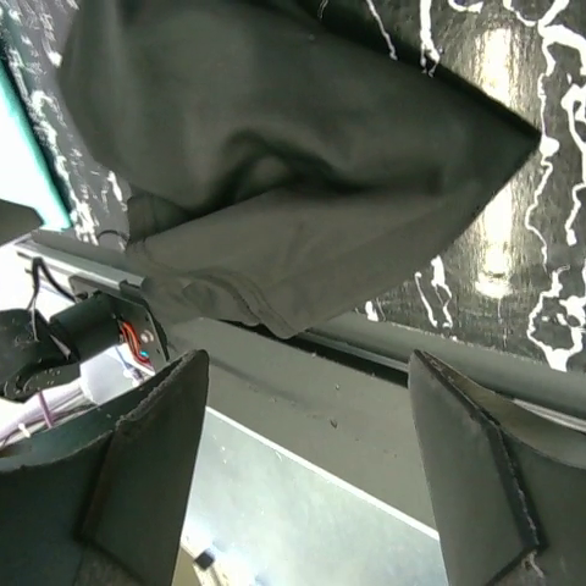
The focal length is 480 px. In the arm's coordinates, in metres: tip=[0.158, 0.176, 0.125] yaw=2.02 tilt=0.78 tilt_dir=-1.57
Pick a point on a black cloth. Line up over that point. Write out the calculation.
Black cloth: at (300, 170)
Where the gripper would land: (474, 239)
Gap right in the picture ≈ -0.078 m
Gap up in the picture ≈ 0.025 m
Picture right, in the arm's axes = (cos(yaw), sin(yaw)) = (cos(2.02), sin(2.02)) = (-0.434, 0.901)
Picture up, in the arm's axes = (-sin(yaw), cos(yaw)) = (-0.901, -0.434)
Move = gap right × picture right + gap up × picture up = -0.078 × (-0.434, 0.901) + 0.025 × (-0.901, -0.434) = (0.011, -0.081) m
Goal = tip + move = (0.158, 0.176) + (0.011, -0.081) = (0.169, 0.095) m
Distance to move = √(0.011² + (-0.081)²) = 0.082 m
Lined up already (within 0.02 m)? 0.082 ≥ 0.02, so no
